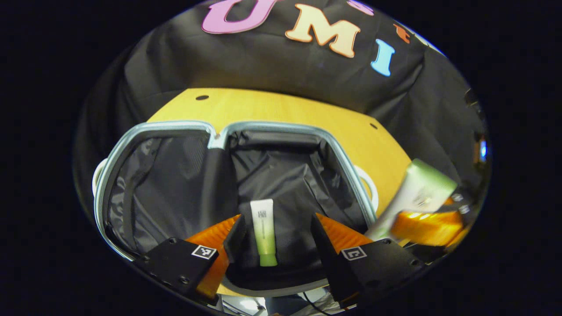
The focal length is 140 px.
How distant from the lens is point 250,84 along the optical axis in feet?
1.76

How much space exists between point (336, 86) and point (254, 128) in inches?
21.77

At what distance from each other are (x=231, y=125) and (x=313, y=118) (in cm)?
35.7

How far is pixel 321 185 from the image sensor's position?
260 millimetres

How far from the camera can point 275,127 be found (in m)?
0.27

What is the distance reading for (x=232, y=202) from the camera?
6.72 inches

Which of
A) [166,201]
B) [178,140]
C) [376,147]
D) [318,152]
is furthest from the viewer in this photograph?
[376,147]

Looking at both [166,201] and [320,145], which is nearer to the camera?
[166,201]

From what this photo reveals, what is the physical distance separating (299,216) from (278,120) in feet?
1.07

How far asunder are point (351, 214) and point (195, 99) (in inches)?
24.63

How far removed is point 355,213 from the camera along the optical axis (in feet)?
0.62

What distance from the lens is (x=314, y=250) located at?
16.7 centimetres

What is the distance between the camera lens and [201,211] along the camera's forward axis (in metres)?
0.12

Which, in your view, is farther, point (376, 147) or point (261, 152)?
point (376, 147)

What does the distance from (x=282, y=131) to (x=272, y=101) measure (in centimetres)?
32.4

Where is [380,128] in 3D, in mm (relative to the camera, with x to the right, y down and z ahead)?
(595, -213, 661)

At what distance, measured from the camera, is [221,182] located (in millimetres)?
163

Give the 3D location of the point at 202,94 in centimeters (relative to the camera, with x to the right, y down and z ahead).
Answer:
(-32.7, -31.6, 46.6)

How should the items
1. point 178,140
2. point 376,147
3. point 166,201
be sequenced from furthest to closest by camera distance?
point 376,147 > point 178,140 > point 166,201

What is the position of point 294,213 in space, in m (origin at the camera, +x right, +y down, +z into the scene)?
(0.023, 0.099, 0.212)

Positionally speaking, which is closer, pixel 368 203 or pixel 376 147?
pixel 368 203

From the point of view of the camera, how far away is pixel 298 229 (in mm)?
193

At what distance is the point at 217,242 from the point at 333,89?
0.74m
